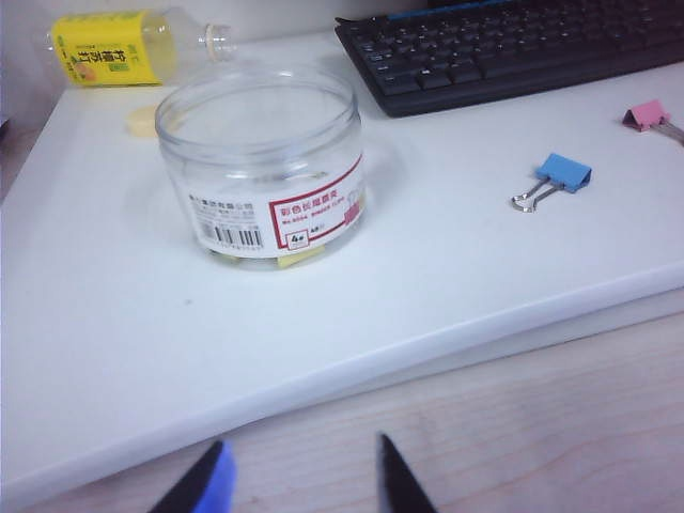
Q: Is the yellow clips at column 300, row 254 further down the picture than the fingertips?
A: no
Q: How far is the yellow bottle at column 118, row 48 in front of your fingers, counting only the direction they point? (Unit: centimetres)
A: roughly 38.4 centimetres
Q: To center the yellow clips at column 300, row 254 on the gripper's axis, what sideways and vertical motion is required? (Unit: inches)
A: 0.7 inches left; 1.4 inches down
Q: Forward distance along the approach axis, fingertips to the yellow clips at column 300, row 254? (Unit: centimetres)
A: roughly 14.6 centimetres
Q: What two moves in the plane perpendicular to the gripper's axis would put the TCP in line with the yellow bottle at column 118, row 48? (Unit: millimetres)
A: 193 millimetres left; 34 millimetres up
